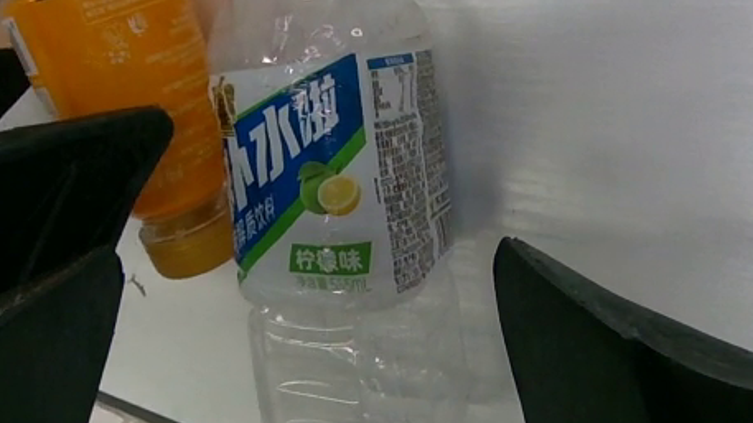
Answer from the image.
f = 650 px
If a robot correctly reported which side of the orange bottle at [107, 40] the white-capped bottle at [320, 56] is on, what did it report, left or right?
Right.
Turn the picture upside down. Is the orange bottle at [107, 40] now to the right or left of the white-capped bottle at [320, 56]?
Right.
